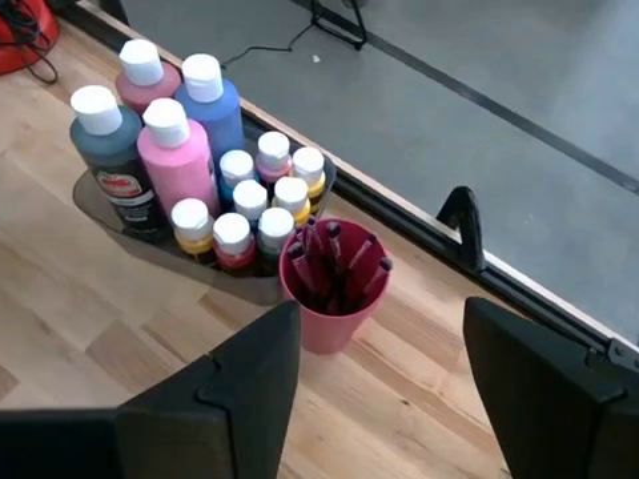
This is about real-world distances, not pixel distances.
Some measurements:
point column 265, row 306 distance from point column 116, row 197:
16.1 centimetres
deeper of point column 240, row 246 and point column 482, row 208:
Point column 482, row 208
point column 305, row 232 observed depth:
31.3 centimetres
